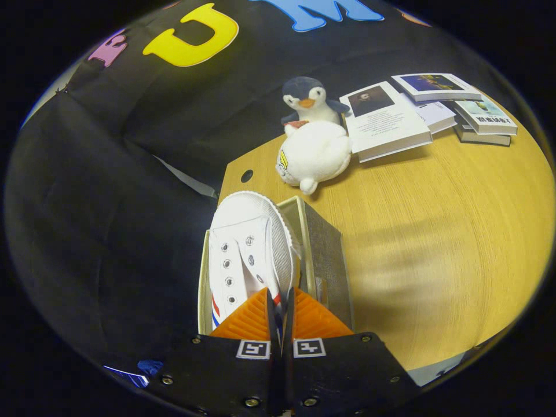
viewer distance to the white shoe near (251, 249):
14.9 cm
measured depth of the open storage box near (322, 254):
22.3 cm
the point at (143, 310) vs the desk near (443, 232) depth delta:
31.7 cm
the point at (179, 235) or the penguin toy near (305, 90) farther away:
The point at (179, 235)
